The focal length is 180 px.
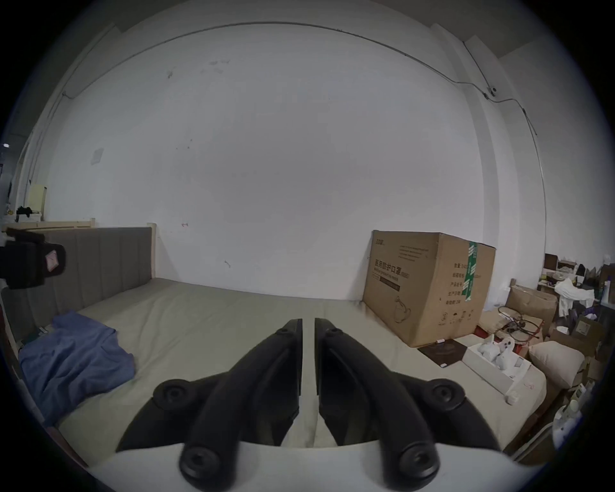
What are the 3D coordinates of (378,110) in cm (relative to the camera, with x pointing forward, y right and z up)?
(107.3, 54.6, 104.6)

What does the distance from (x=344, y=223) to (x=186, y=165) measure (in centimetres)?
114.4

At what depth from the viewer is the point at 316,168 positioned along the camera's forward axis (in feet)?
3.58

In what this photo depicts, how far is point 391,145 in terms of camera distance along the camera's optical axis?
1.12m

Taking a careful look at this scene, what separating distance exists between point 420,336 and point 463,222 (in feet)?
4.25

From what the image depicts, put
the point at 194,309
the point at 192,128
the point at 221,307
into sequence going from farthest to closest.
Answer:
the point at 192,128 → the point at 221,307 → the point at 194,309

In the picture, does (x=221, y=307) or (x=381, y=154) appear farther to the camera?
(x=381, y=154)

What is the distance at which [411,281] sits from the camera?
72.3 cm

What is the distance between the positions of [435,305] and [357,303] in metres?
0.57

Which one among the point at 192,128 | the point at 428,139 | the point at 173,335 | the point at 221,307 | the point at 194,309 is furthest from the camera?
the point at 428,139

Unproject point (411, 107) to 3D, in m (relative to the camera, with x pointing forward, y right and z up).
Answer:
(1.085, 0.889, 1.186)

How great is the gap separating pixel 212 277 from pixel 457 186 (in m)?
2.11

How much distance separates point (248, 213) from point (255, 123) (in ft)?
2.05

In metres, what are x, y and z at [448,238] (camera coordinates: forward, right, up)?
(0.582, 0.559, 0.030)

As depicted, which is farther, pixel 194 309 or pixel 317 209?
pixel 317 209

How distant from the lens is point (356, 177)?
112.1cm

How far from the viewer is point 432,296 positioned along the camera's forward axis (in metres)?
0.60

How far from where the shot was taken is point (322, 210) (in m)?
1.12

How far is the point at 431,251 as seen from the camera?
0.62 m

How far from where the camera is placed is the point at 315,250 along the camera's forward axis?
1.14m

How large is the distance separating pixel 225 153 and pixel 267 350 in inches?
49.35

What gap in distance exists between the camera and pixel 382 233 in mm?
1049

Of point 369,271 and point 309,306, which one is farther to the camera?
point 369,271
